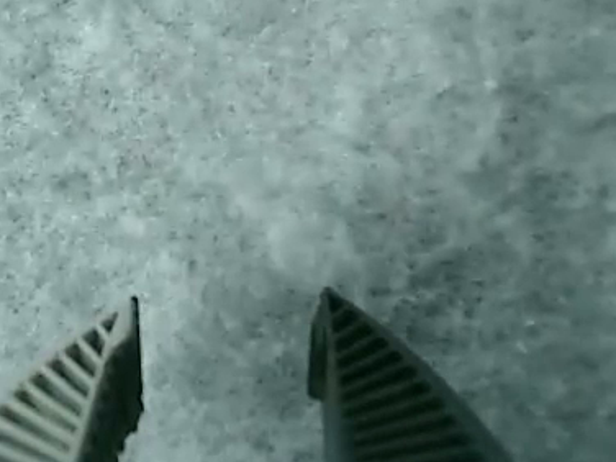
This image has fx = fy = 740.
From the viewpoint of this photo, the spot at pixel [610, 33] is 0.160 m away.
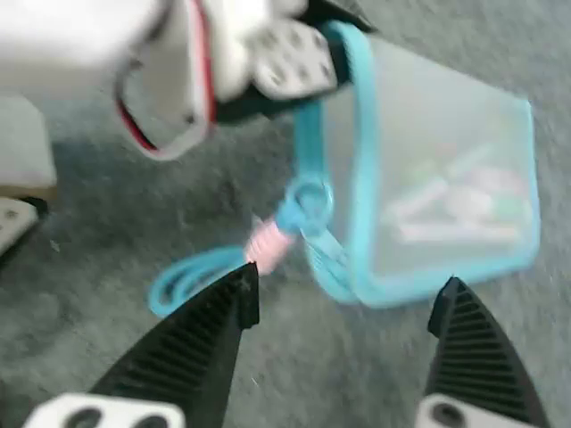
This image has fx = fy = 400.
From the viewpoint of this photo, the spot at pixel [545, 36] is 0.355 m away.
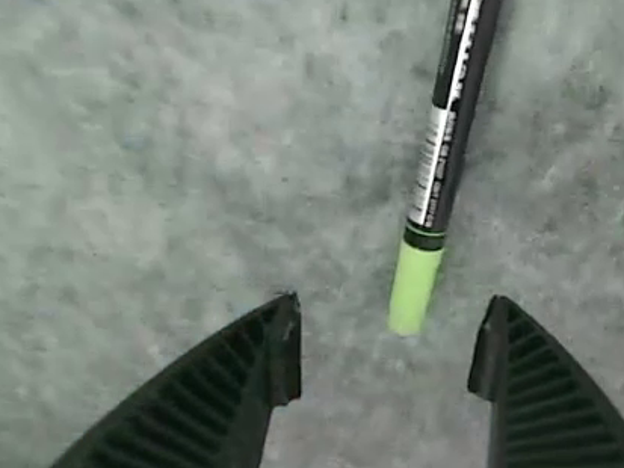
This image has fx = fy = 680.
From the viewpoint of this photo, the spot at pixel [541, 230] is 0.171 m away.
